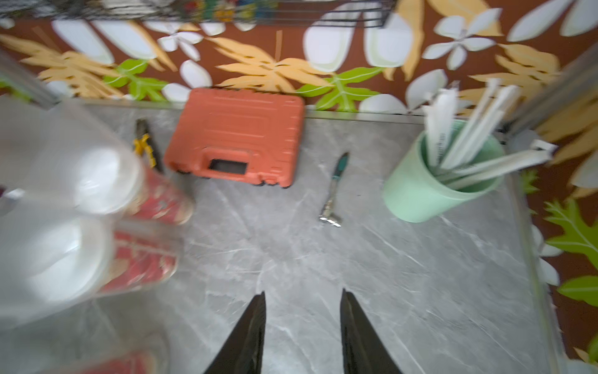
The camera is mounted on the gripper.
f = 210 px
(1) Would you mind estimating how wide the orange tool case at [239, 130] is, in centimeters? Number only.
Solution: 26.4
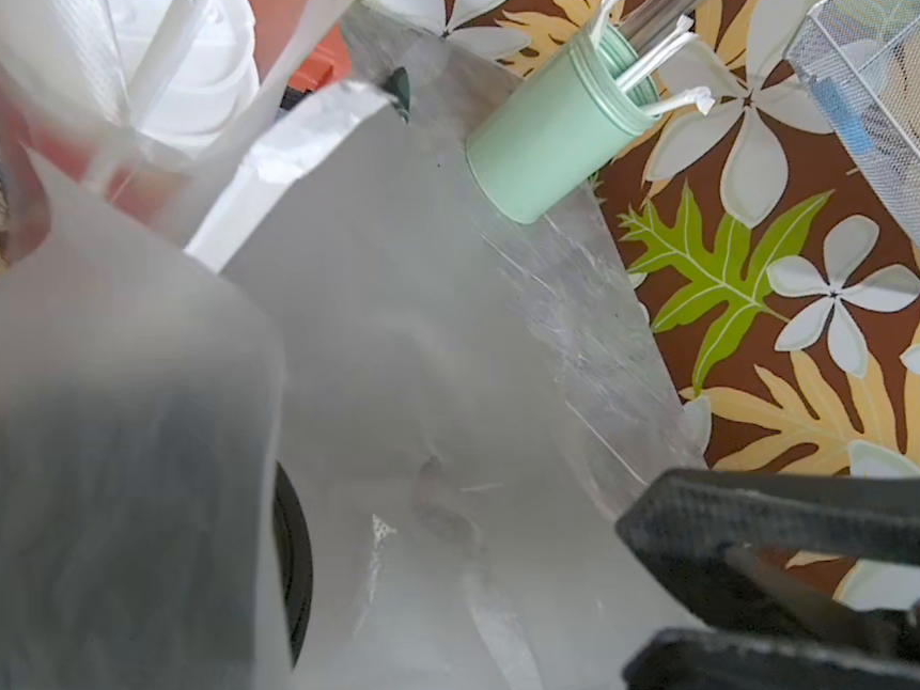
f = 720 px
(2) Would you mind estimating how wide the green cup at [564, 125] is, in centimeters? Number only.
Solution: 10.0
